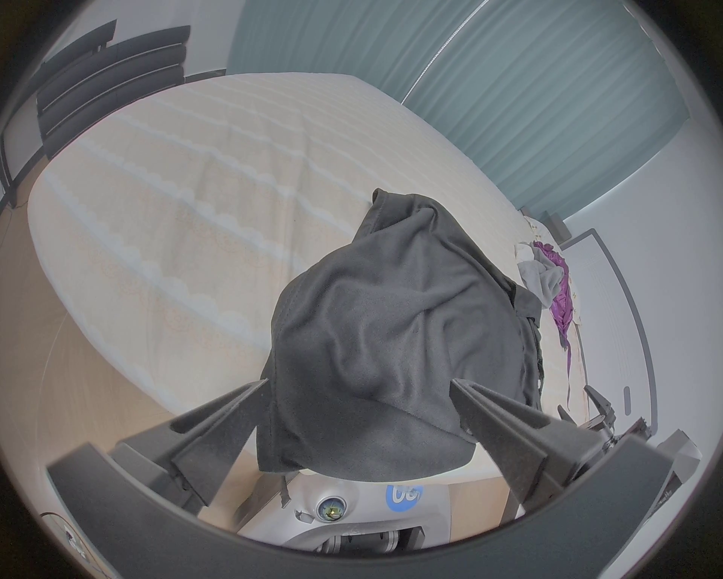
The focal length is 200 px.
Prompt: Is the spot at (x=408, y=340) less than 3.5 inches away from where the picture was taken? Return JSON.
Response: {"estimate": false}

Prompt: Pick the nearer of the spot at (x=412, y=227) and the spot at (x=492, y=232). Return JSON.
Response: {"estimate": "spot at (x=412, y=227)"}

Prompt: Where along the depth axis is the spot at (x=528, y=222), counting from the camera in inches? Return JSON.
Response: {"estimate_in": 44.4}

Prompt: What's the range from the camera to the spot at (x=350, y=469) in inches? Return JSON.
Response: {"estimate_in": 4.6}

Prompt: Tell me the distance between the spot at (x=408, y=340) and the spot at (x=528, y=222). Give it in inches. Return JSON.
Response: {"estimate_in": 63.9}

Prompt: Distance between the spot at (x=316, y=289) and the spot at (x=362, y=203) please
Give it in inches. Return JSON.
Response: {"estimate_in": 6.3}

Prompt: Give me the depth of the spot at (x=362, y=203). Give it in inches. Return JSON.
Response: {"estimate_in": 10.2}

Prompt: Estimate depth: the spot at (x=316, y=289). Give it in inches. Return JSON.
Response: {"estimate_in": 6.3}

